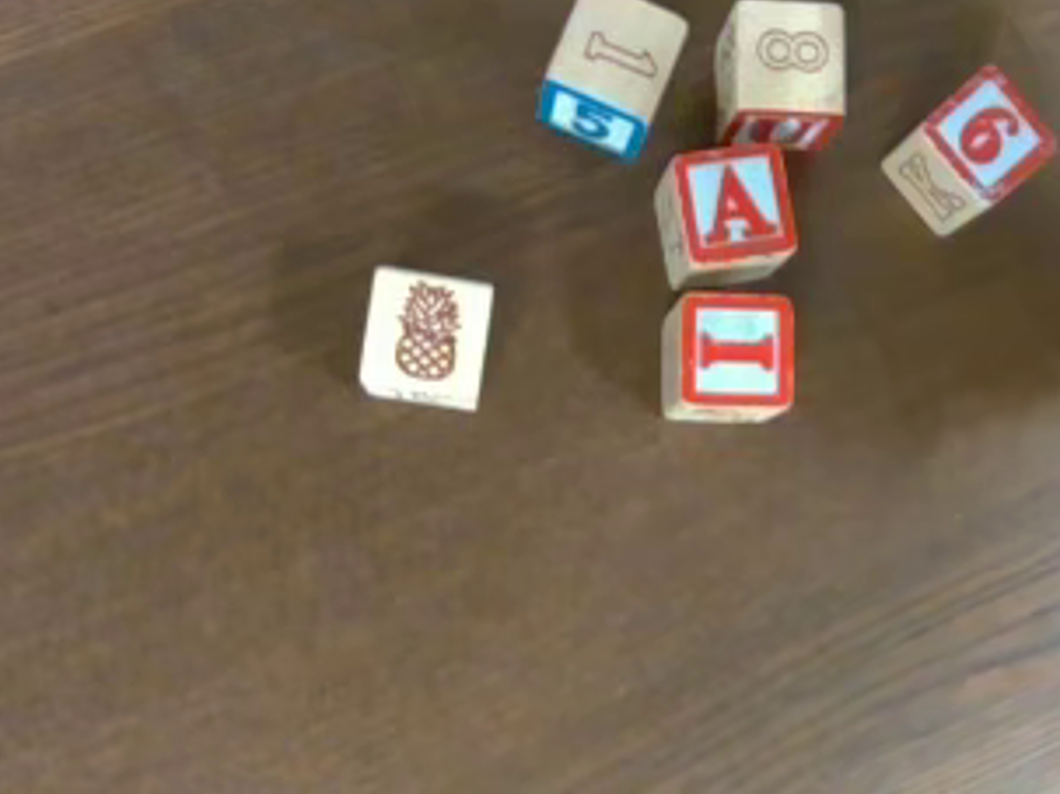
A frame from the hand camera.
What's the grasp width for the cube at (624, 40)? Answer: Roughly 29mm
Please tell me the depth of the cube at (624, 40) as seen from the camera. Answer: Roughly 299mm
